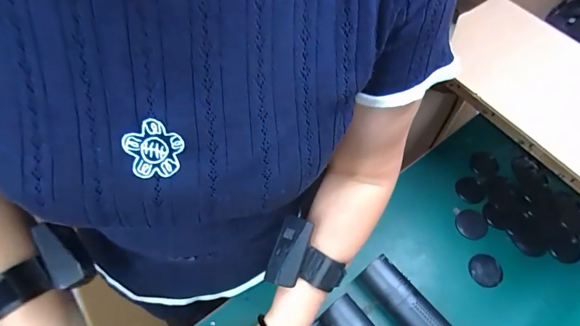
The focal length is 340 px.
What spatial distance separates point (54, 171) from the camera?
0.651 ft

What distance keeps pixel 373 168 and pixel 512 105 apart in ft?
1.232

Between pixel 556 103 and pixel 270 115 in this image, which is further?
pixel 556 103

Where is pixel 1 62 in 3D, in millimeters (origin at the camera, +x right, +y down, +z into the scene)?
(-148, -51, 172)

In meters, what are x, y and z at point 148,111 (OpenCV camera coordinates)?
(-0.082, -0.030, 0.194)

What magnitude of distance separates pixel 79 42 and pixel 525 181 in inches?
27.94

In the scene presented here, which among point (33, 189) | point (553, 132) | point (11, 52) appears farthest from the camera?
point (553, 132)

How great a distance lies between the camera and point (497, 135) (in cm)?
67.2

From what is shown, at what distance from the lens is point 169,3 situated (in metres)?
0.169

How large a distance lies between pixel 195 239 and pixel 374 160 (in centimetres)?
19.0

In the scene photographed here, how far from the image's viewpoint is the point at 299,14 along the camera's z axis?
19.0 cm

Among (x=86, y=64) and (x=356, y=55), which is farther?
(x=356, y=55)

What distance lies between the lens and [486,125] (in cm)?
68.3

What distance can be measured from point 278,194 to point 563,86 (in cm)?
50.5

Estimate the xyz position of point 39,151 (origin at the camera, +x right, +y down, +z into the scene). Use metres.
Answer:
(-0.143, -0.007, 0.192)

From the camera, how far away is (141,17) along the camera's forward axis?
0.171 metres

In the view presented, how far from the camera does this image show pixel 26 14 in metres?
0.163

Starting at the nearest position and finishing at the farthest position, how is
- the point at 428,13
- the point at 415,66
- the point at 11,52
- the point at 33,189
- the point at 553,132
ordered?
the point at 11,52 < the point at 33,189 < the point at 428,13 < the point at 415,66 < the point at 553,132

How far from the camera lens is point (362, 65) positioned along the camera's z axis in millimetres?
216

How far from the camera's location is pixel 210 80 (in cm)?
19.2

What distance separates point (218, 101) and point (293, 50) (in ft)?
0.174

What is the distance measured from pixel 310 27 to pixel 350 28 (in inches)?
1.00

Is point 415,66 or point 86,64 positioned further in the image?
point 415,66
